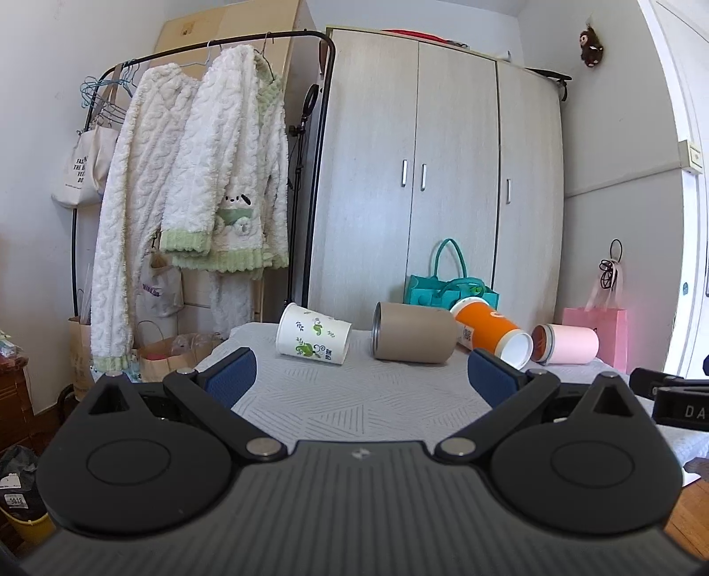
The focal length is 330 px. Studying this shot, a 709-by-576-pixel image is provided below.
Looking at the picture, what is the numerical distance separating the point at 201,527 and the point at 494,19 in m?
2.527

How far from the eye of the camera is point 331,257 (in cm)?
112.8

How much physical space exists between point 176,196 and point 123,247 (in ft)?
0.805

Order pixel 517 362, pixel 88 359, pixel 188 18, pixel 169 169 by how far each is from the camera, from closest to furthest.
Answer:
1. pixel 517 362
2. pixel 169 169
3. pixel 88 359
4. pixel 188 18

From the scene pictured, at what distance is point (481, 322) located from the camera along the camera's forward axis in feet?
1.485

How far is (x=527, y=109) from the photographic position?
1.161 metres

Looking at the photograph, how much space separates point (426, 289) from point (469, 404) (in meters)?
0.679

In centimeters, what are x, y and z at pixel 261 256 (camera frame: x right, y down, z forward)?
(-25.1, -4.3, 83.0)

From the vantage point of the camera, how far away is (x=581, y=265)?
1.118 m

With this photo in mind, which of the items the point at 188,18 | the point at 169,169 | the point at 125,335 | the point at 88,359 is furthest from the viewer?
the point at 188,18

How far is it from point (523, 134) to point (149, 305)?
1704 millimetres

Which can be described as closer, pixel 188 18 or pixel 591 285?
pixel 591 285

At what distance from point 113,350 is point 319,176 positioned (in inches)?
31.81

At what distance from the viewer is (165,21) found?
1.175 m

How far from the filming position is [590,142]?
1.037m

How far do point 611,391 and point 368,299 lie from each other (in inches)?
42.54

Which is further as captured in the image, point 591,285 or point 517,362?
point 591,285

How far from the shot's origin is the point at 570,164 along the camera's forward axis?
1.196 metres

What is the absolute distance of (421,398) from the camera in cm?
31.5

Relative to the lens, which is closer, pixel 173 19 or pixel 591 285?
pixel 591 285

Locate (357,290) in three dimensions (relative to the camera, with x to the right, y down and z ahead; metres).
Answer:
(-0.005, 0.058, 1.143)

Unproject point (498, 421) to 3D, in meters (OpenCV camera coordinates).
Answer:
(0.033, 0.035, 0.068)

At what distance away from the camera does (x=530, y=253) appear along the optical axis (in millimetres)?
1210
